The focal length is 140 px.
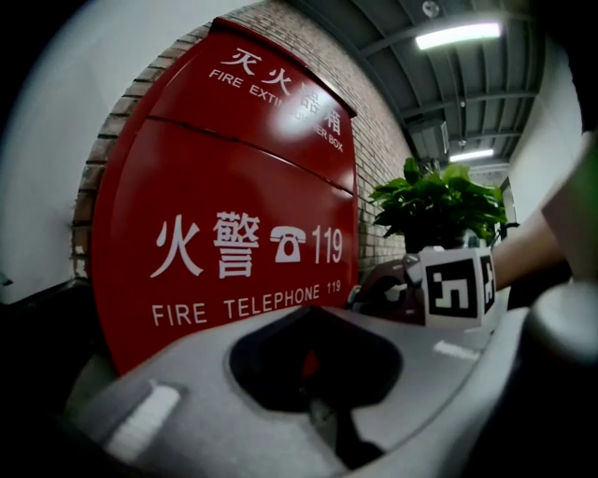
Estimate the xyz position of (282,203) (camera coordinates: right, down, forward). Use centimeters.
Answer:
(-2.5, -3.6, 15.1)

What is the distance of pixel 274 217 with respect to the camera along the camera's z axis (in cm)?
14.4

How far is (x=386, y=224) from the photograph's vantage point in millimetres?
624

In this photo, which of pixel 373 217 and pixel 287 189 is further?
pixel 373 217

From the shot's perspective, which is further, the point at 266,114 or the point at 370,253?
the point at 370,253

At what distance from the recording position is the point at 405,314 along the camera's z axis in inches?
5.84

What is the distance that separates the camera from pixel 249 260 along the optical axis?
126 millimetres

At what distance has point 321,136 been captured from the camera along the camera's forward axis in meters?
0.195

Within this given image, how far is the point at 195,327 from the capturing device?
8.9 centimetres

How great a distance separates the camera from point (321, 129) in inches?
7.72

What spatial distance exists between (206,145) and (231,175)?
3.7cm

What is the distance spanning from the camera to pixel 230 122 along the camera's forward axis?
10.8 centimetres

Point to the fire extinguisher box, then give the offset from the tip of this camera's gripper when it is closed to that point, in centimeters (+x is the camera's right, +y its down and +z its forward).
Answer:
(224, 177), offset (-8.0, -10.6, 0.0)

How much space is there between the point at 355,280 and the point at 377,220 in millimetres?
482

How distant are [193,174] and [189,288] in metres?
0.093

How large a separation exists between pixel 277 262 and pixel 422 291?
167 millimetres

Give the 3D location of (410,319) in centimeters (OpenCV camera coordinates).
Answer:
(13.5, 10.6, 14.0)
